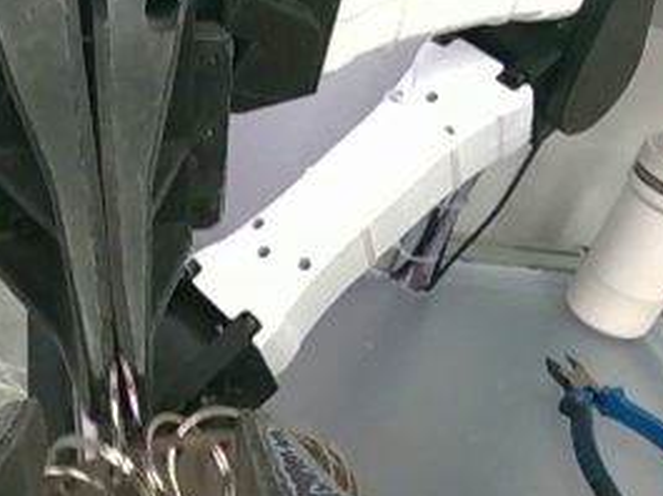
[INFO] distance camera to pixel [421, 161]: 20 inches
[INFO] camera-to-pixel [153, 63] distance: 8 inches
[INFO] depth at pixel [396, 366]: 30 inches
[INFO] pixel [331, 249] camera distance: 19 inches
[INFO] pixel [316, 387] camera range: 28 inches
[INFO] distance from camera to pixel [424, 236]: 33 inches
